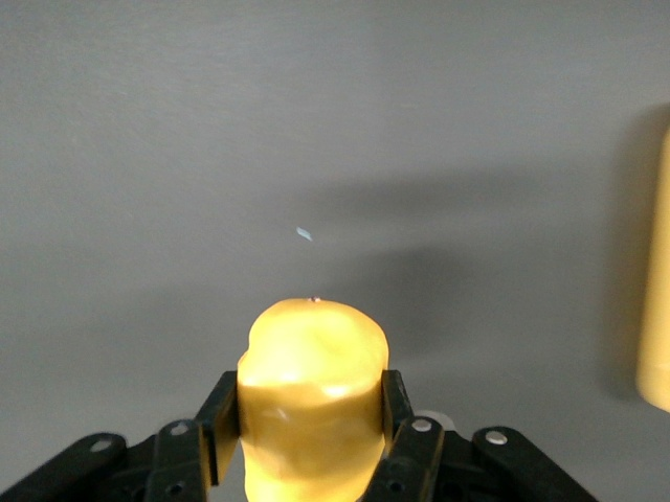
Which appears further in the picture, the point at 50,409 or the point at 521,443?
the point at 50,409

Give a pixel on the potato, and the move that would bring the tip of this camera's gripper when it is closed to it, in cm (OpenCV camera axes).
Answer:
(312, 377), offset (0.1, -1.9, -1.8)

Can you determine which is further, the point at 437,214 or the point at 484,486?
the point at 437,214

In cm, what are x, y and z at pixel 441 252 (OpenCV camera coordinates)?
(8.3, -0.2, 32.6)

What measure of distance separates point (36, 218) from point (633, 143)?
0.456 m

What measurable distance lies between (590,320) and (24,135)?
0.469 meters

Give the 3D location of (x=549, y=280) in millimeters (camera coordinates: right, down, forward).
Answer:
(176, 21, 337)

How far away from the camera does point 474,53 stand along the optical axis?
0.926 feet

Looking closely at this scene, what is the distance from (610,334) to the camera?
355 mm

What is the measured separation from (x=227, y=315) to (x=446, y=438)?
9.85 inches

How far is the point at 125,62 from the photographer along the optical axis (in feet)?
0.899

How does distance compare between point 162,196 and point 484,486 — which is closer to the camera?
point 484,486

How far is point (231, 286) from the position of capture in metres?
0.326

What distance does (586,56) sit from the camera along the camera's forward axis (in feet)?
0.938

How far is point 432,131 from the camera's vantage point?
297 mm

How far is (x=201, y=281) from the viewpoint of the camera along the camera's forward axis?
32.4 cm

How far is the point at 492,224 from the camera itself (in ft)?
1.051

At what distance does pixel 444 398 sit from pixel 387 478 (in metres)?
0.305
